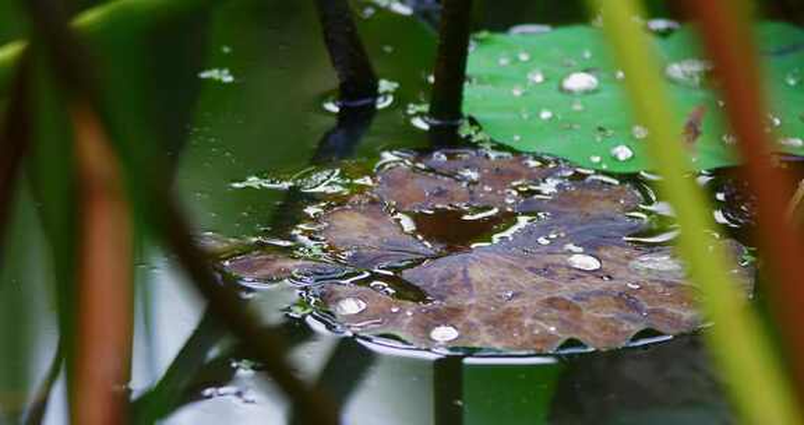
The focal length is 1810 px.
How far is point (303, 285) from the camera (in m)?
0.81
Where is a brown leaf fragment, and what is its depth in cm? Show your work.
Pixel: (497, 259)
Edge pixels: (225, 263), (753, 276)
Apparent size = √((753 − 225)² + (276 − 263)²) = 528 px
Real size ≈ 24.0 cm
Distance from the camera = focal length × real size / apparent size = 1810 × 24.0 / 528 = 82.3 cm
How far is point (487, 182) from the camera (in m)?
0.92
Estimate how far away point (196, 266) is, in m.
0.48
